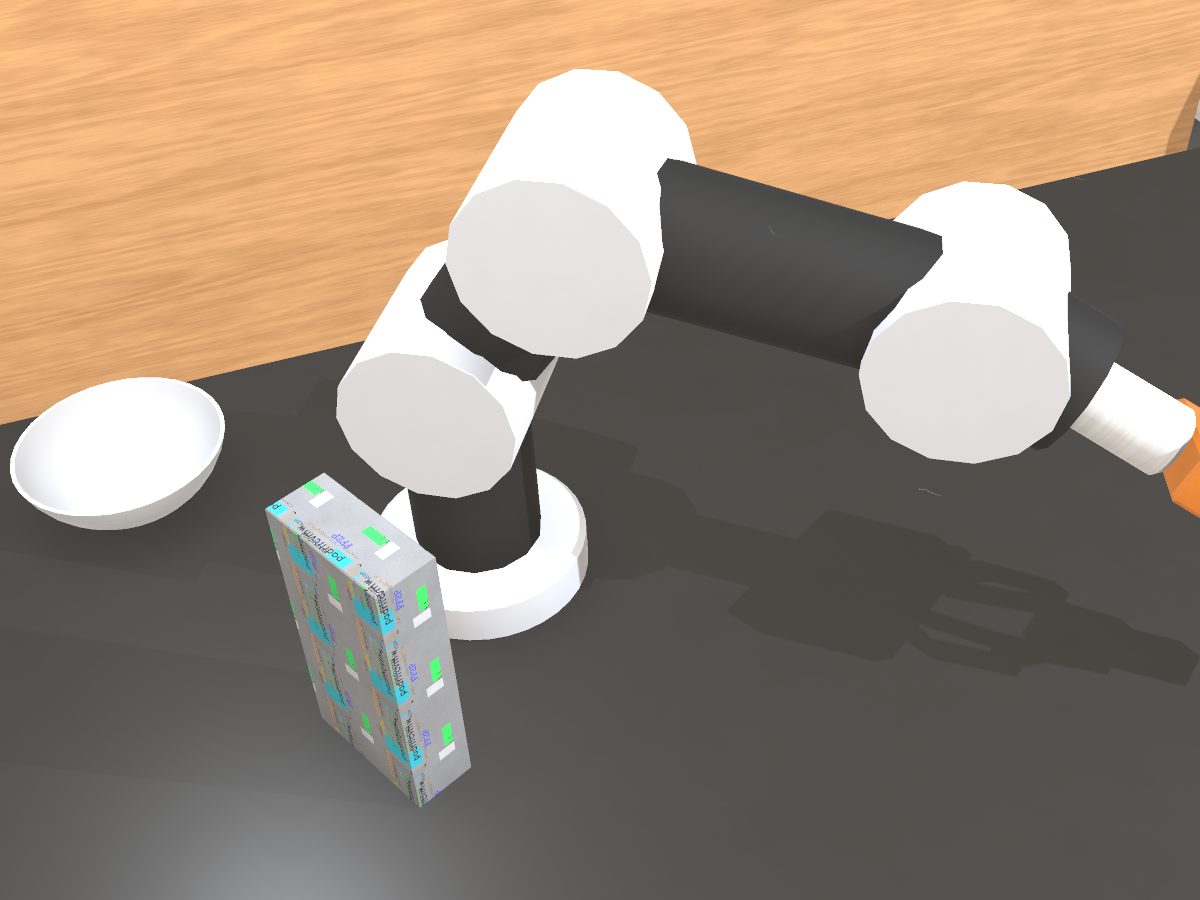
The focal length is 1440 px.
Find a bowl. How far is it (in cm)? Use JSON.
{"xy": [119, 452], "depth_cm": 106.6}
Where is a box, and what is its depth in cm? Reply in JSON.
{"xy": [373, 635], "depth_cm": 73.8}
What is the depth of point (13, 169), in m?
1.100
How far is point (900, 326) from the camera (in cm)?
73.7
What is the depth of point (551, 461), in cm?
104.7
